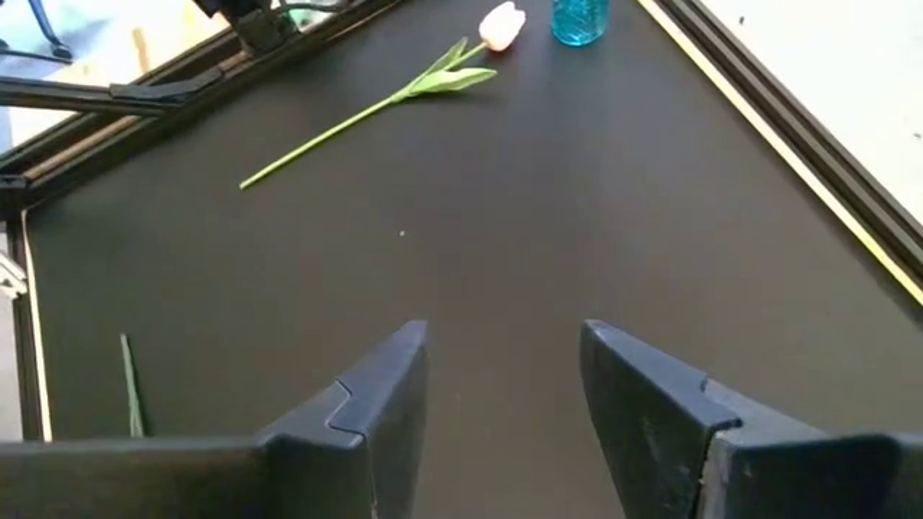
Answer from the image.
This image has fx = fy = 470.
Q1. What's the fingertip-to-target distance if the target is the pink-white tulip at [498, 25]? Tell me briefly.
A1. About 43.2 centimeters.

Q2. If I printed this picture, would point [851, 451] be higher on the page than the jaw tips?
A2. No.

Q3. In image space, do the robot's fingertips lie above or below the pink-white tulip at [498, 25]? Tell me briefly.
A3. The robot's fingertips appear below the pink-white tulip at [498, 25] in the picture.

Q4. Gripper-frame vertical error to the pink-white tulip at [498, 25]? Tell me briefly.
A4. It's 11.0 centimeters up.

